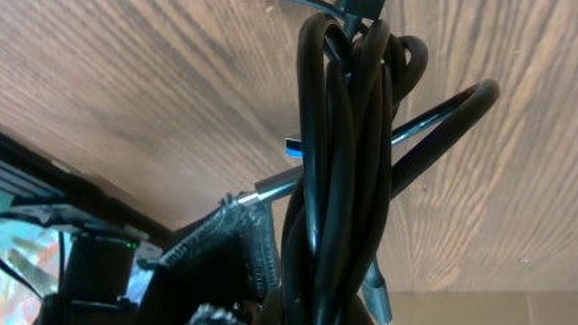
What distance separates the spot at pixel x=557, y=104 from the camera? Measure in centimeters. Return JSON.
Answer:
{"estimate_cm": 24.4}
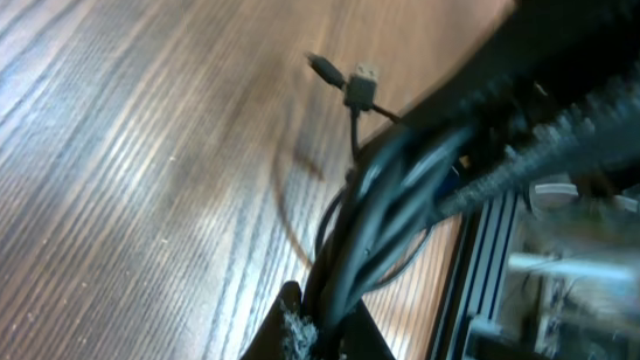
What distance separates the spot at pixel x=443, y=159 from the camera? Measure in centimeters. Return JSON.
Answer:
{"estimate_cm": 9.7}
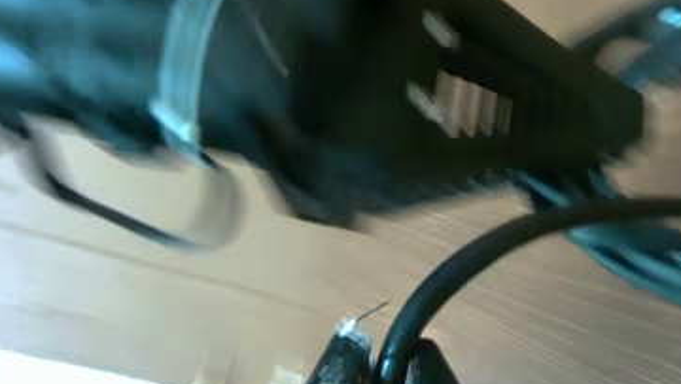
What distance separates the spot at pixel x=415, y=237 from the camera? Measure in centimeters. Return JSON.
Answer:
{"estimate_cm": 59.2}
